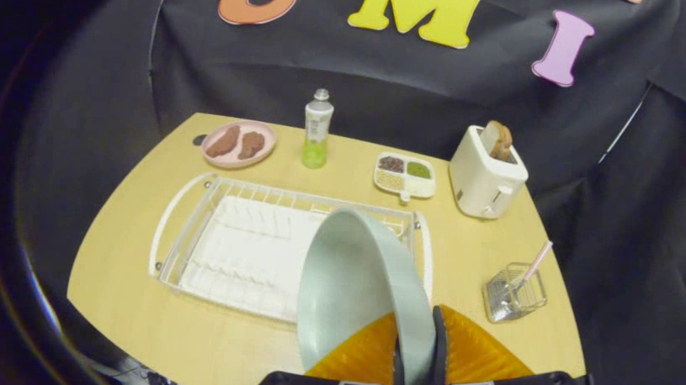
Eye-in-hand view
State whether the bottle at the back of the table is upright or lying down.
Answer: The bottle is standing upright.
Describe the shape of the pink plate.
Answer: The pink plate is oval.
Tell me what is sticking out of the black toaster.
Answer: The toaster is white, not black; bread is sticking out of it.
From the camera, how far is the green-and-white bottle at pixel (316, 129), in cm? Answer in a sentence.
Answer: In this image, the depth of the green-and-white bottle at pixel (316, 129) is roughly 61.1 centimetres.
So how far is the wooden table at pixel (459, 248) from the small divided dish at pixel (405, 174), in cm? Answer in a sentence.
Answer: The wooden table at pixel (459, 248) and the small divided dish at pixel (405, 174) are 26.7 centimetres apart.
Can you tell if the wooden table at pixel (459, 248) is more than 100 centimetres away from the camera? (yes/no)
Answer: No
